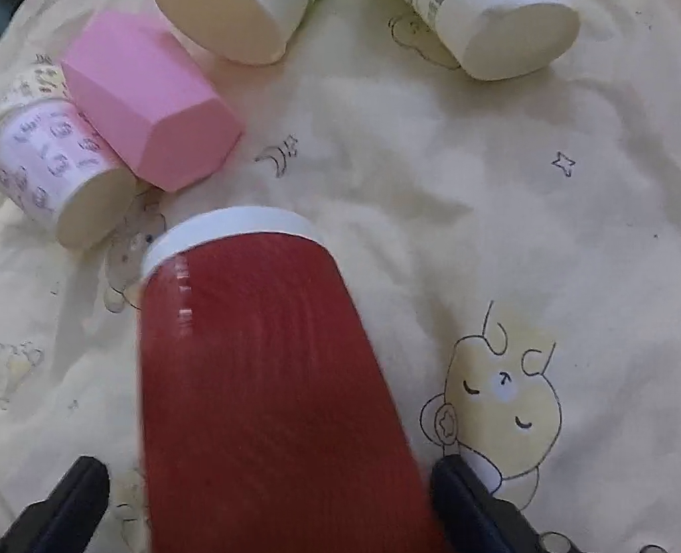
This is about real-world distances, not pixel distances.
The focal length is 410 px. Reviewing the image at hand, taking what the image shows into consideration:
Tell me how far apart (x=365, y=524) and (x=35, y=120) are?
0.754 ft

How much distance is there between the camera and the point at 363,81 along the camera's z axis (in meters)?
0.160

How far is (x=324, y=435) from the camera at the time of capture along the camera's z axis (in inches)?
3.30

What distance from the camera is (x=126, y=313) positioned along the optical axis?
0.183 meters

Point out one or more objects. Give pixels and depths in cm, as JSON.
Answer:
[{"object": "red ribbed paper cup", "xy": [285, 502], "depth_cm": 7.4}]

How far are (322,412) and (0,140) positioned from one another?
0.701 feet

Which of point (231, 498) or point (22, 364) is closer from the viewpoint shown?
point (231, 498)

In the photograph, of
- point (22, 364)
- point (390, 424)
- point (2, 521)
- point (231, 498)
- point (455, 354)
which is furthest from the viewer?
point (22, 364)

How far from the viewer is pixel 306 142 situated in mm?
167

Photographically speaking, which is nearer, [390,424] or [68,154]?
[390,424]

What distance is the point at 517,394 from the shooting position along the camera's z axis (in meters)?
0.110

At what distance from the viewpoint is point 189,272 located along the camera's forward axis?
0.311ft

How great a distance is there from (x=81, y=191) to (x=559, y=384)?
20.6 cm

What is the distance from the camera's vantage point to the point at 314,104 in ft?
0.551

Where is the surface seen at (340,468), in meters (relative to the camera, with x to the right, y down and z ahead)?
(0.001, 0.041, 0.082)

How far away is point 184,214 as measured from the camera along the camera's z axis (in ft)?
0.596

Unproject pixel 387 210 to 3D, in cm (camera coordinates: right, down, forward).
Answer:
(1.7, -2.4, 14.5)

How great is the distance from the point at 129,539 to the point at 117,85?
0.672 ft
